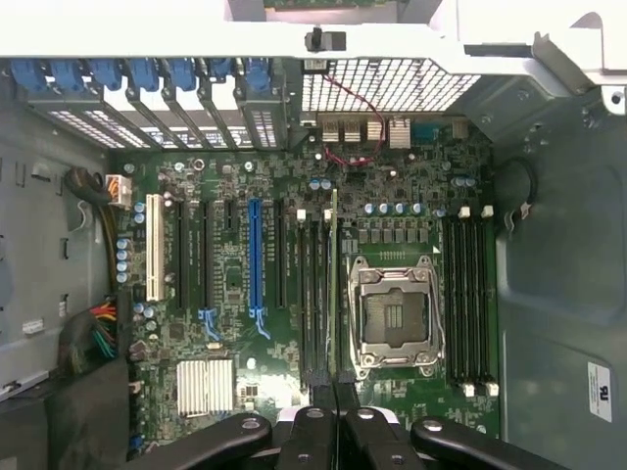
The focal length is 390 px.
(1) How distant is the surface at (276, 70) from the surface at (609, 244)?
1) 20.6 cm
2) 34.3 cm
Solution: 1
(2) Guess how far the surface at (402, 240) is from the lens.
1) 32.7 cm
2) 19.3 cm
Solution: 1
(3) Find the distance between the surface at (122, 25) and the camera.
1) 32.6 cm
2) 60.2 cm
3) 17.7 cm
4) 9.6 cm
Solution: 3
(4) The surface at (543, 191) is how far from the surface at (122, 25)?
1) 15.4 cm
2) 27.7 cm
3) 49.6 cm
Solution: 2
